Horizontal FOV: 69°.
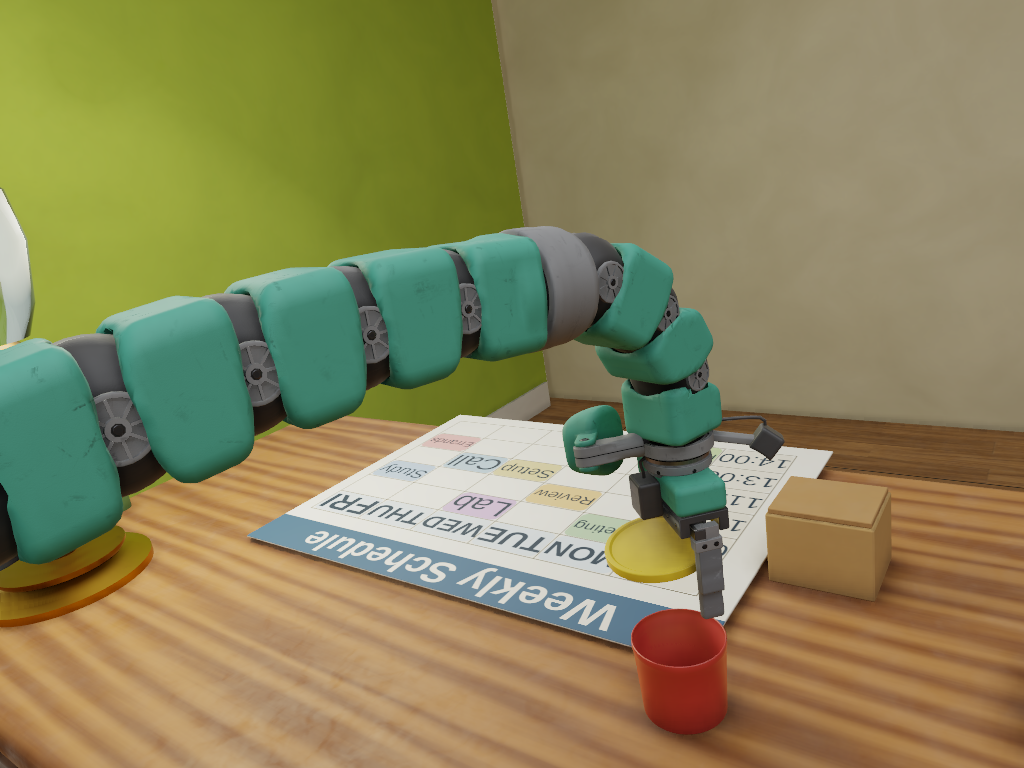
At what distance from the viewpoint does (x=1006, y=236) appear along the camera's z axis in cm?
276.6

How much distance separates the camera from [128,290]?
88.43 inches

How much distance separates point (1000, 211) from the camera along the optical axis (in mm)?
2752

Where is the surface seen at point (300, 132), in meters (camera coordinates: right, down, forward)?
(-0.772, -0.917, 2.717)

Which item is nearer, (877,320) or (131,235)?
(131,235)

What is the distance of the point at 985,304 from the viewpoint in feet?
9.44

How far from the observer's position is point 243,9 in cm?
250.7

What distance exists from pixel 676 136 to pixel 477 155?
3.026 ft

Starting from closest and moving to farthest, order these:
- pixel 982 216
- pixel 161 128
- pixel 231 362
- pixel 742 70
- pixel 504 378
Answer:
pixel 231 362
pixel 161 128
pixel 982 216
pixel 742 70
pixel 504 378

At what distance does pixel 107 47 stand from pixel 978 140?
2934 mm

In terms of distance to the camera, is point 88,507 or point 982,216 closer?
point 88,507

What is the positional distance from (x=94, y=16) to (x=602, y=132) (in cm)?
216.7

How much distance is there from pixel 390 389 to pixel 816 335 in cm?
187.7

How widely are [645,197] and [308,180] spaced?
1597mm

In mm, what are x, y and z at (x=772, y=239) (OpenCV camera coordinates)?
(1140, -632, 3260)

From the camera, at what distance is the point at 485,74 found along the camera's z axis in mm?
3549

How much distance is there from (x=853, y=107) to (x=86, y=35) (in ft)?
8.76

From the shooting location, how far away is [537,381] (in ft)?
13.24

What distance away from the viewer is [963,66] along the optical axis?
2.68 m

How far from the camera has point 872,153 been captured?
2.93 meters

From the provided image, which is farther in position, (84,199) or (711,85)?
(711,85)

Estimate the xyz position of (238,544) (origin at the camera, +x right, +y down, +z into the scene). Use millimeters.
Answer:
(-494, 290, 1345)

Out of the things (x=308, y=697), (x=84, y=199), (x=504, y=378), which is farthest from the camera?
(x=504, y=378)
